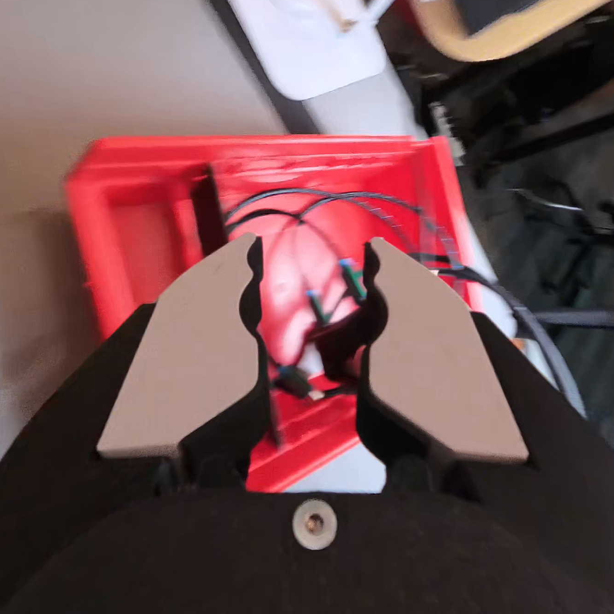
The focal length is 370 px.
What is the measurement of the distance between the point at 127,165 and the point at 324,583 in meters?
0.224

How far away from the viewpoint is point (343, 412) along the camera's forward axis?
298 mm

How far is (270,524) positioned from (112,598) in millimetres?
19

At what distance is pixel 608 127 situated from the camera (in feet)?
4.534

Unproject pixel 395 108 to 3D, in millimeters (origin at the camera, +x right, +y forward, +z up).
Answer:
(112, 436, 253)

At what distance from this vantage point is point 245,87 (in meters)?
0.330

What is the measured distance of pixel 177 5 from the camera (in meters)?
0.296

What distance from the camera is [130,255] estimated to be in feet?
0.920

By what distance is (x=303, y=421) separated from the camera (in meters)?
0.294

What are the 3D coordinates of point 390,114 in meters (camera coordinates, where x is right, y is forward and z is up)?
(0.104, 0.432, 0.242)

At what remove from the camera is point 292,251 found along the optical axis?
1.156 feet

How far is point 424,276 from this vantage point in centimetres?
10.4

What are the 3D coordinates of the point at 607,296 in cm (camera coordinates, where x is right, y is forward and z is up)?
(201.3, 243.5, 9.2)

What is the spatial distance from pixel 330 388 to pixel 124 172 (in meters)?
0.220

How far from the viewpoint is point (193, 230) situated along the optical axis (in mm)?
302

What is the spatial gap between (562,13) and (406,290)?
0.272m
